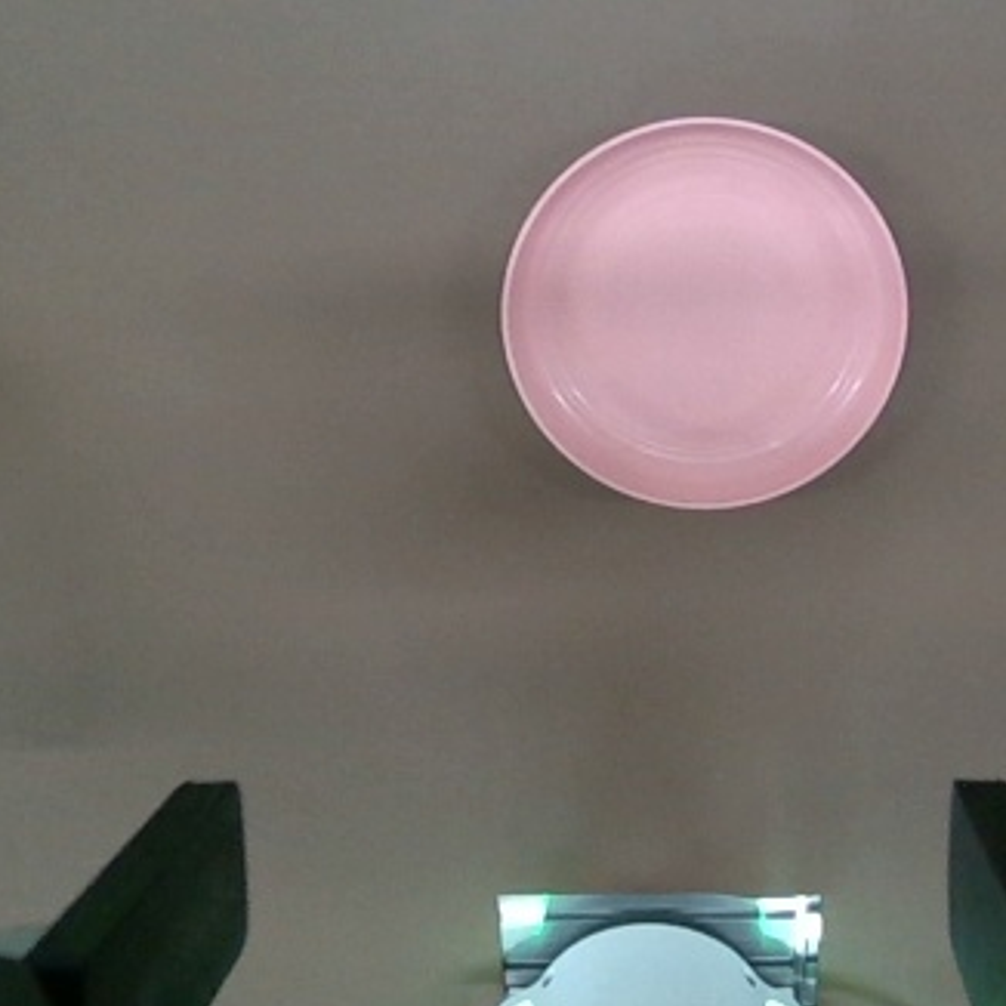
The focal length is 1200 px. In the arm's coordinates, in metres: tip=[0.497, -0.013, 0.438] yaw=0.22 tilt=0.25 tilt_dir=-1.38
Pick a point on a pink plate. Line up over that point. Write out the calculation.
Pink plate: pixel (705, 310)
Where the gripper would land: (658, 180)
Error right in the image ≈ 0.022 m
Error up in the image ≈ -0.066 m
Image right, in the arm's axes = (cos(yaw), sin(yaw)) = (cos(0.22), sin(0.22)) = (0.976, 0.218)
Image up, in the arm's axes = (-sin(yaw), cos(yaw)) = (-0.218, 0.976)
Move = error right × image right + error up × image up = 0.022 × (0.976, 0.218) + (-0.066) × (-0.218, 0.976) = (0.036, -0.060) m
New position = tip + move = (0.497, -0.013) + (0.036, -0.060) = (0.533, -0.073) m
Distance to move = √(0.036² + (-0.060)²) = 0.070 m
Lined up before moving (within 0.02 m)? 0.070 ≥ 0.02, so no
